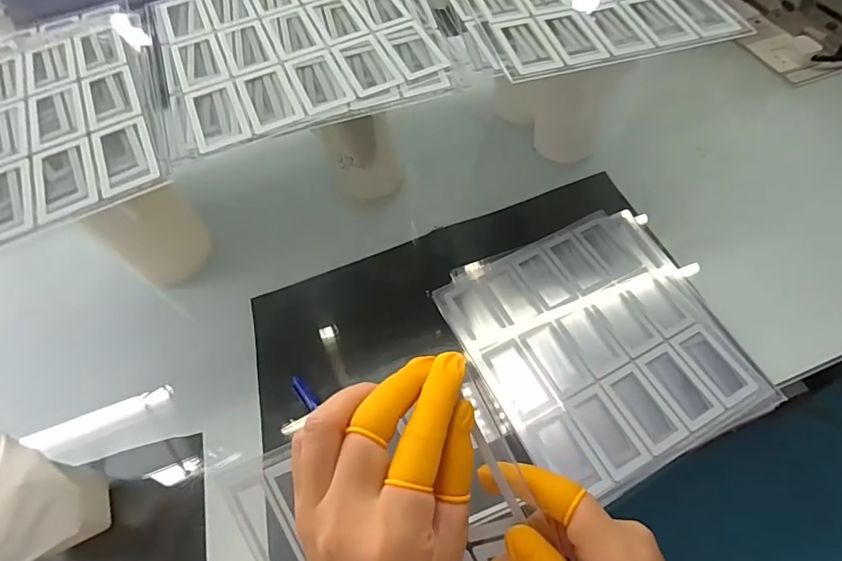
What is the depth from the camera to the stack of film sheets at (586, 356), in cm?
48.7
